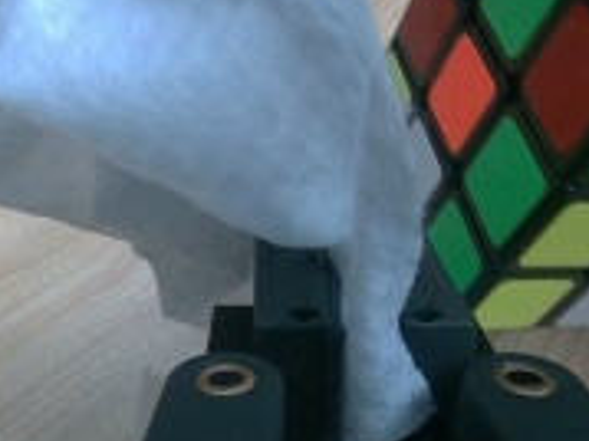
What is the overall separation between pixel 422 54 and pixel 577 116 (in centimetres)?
4.2

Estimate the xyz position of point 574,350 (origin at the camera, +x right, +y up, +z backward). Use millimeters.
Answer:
(79, -37, -205)

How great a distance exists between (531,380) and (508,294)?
43 mm

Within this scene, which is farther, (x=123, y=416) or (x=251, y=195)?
(x=123, y=416)

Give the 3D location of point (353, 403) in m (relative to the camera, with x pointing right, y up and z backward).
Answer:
(0.007, -0.021, -0.080)

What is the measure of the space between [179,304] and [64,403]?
2.27 inches

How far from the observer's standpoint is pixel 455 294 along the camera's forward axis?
3.32 inches

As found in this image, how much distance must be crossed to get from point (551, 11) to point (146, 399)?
12.3cm

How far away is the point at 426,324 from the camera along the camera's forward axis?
0.079 metres

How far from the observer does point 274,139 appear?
8.3 cm

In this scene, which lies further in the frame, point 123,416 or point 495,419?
point 123,416

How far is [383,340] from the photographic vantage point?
80 mm

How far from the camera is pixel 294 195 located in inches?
3.40

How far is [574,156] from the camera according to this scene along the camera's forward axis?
0.093 metres

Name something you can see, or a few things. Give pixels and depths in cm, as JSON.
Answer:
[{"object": "wipe", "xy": [179, 97], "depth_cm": 8.2}, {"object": "cube", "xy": [587, 80], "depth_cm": 9.1}]

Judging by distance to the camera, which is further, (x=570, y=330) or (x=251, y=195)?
(x=570, y=330)

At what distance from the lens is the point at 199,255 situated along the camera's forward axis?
11.0 cm

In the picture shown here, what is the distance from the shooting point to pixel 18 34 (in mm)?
84
